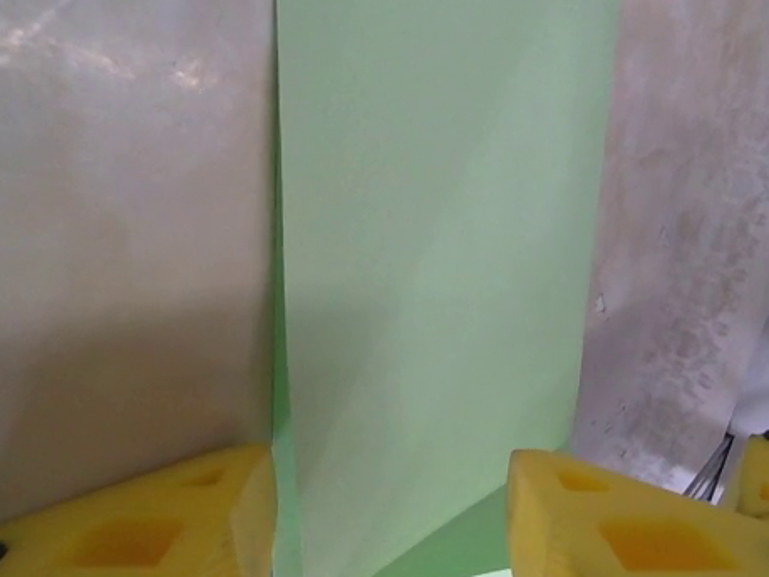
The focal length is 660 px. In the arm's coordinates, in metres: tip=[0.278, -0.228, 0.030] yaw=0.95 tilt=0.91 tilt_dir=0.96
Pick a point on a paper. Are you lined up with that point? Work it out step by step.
Paper: pixel (443, 83)
Where the gripper would land if it went straight down: (324, 439)
Error right in the image ≈ 0.032 m
Error up in the image ≈ 0.048 m
Image right, in the arm's axes = (cos(yaw), sin(yaw)) = (cos(0.95), sin(0.95)) = (0.582, 0.813)
Image up, in the arm's axes = (-sin(yaw), cos(yaw)) = (-0.813, 0.582)
Move = error right × image right + error up × image up = 0.032 × (0.582, 0.813) + 0.048 × (-0.813, 0.582) = (-0.020, 0.054) m
Goal = tip + move = (0.278, -0.228) + (-0.020, 0.054) = (0.258, -0.174) m
Distance to move = √((-0.020)² + 0.054²) = 0.058 m
Lined up (within 0.02 m)? 0.058 ≥ 0.02, so no
